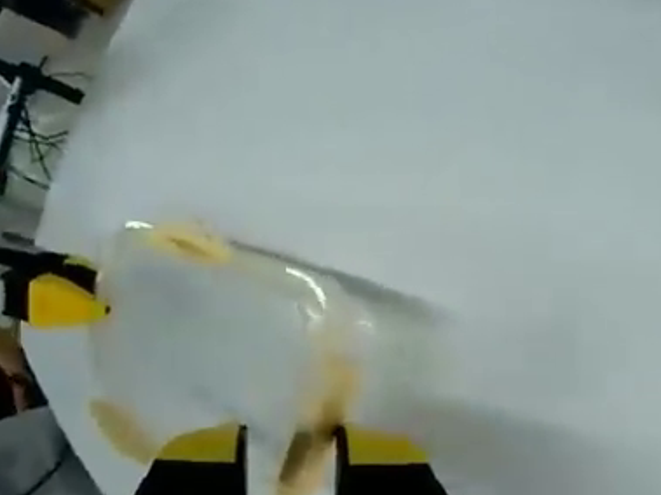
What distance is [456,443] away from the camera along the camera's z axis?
0.15m

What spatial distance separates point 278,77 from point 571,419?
0.29 metres

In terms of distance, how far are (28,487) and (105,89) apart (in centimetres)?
63.1

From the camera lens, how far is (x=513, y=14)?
0.18 metres

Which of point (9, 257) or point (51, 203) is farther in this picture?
point (51, 203)

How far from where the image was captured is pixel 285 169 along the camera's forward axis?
24.2 cm

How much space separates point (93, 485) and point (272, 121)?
18.47 inches

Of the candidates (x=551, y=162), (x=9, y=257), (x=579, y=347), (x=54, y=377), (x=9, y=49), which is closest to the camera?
(x=579, y=347)

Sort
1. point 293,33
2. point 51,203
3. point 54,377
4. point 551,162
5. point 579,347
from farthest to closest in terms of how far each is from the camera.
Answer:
point 51,203
point 54,377
point 293,33
point 551,162
point 579,347

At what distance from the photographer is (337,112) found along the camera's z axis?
0.23m

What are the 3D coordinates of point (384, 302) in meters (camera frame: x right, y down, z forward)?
(0.028, 0.028, 0.187)

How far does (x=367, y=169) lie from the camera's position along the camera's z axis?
0.688 feet

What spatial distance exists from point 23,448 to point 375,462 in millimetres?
523

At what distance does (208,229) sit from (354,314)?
0.14 m

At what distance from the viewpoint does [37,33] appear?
331.5cm

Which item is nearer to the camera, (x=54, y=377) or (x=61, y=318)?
(x=61, y=318)

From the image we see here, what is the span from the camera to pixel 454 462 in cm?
14.8

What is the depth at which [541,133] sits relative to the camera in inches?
6.34

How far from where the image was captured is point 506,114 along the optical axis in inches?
6.80

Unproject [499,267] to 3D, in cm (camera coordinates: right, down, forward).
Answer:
(8.0, 0.9, 16.1)

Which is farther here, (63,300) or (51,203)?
(51,203)

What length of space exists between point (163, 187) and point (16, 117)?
1.759ft

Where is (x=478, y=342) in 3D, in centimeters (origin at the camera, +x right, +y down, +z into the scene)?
(7.0, 4.3, 15.9)
